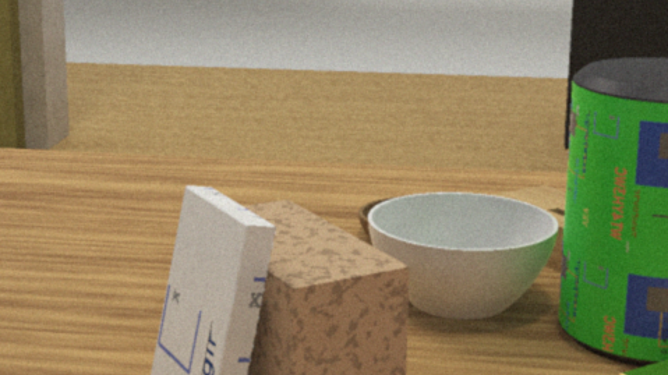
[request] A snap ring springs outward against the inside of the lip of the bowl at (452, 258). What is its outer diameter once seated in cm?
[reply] 7.9
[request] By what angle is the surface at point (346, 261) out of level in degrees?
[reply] 0
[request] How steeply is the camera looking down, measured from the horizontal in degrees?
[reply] 16
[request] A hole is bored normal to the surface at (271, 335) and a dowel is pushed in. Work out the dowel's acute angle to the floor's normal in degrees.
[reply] 90
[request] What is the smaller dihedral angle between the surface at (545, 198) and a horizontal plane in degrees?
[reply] 0
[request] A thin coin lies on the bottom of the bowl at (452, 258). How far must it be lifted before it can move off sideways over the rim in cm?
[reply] 3.2
